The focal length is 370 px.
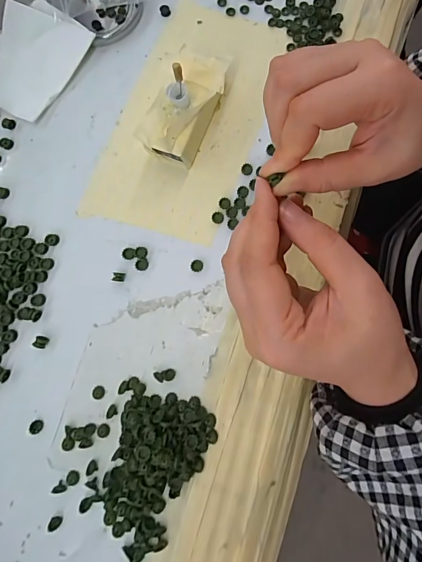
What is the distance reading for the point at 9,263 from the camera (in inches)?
11.92

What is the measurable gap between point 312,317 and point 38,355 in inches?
8.13

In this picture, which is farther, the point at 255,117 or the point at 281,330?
the point at 255,117

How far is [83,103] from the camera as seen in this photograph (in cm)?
29.3

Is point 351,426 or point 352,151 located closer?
point 352,151

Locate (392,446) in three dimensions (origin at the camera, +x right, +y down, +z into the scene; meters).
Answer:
(0.092, 0.075, 0.201)

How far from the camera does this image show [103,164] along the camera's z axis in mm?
293

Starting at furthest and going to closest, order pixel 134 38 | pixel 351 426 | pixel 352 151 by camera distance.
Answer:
pixel 134 38, pixel 351 426, pixel 352 151

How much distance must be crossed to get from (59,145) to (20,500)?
0.794ft

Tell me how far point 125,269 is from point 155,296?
0.030 m

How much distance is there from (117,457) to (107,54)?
300 millimetres

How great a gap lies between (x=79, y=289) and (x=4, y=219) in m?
0.080

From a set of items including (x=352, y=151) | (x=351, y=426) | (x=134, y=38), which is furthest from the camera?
(x=134, y=38)

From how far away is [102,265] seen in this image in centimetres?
29.7

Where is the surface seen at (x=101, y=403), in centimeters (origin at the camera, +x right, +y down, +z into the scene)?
(-6.9, 7.1, 30.1)

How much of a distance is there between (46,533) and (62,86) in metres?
0.308

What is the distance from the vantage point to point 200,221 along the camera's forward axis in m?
0.282

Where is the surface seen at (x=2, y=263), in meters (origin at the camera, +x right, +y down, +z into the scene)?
(-0.147, -0.023, 0.304)

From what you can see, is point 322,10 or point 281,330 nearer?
point 281,330

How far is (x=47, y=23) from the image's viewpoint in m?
0.274

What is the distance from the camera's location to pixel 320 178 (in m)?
0.176

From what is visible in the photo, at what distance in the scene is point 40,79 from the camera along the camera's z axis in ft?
0.950

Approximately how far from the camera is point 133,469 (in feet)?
0.954
